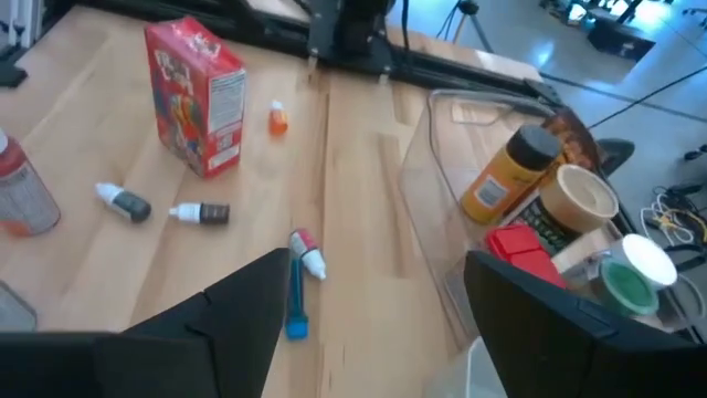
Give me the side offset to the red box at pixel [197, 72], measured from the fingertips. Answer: 126 millimetres to the left
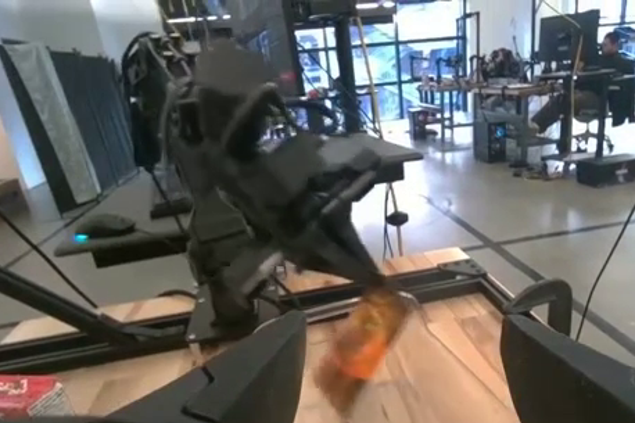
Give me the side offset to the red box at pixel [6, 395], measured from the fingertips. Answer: 298 millimetres to the left
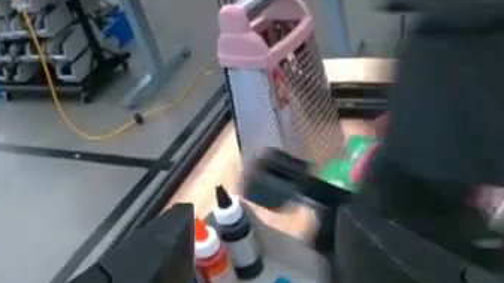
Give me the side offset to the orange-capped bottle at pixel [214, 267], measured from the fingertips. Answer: 20 millimetres to the left
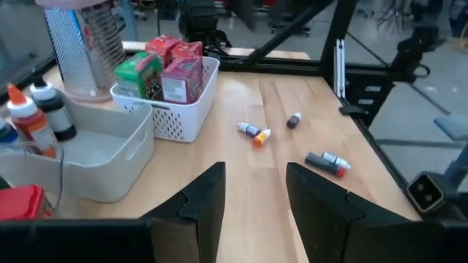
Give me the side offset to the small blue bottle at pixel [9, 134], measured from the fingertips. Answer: 304 millimetres to the left
